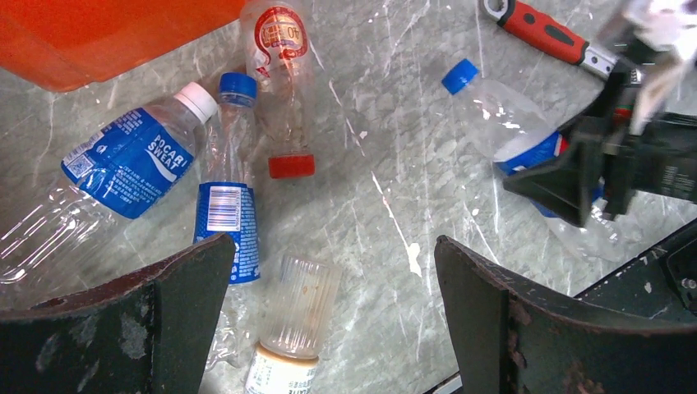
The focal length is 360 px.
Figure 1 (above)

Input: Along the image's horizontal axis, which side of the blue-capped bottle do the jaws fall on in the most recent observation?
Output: Right.
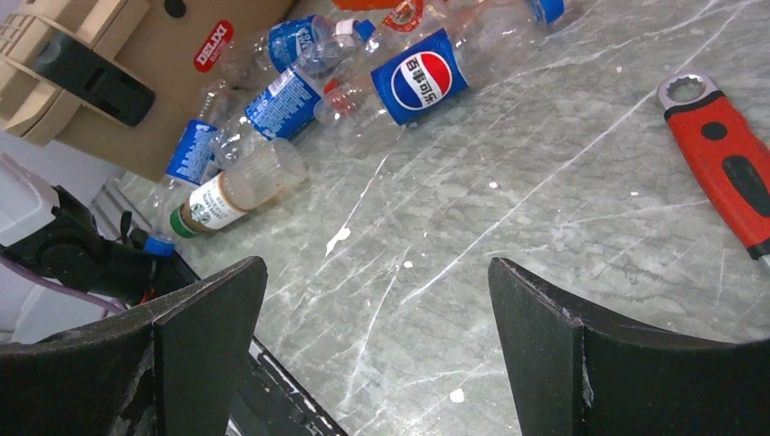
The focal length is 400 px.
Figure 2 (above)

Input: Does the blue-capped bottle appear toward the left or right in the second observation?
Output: Left.
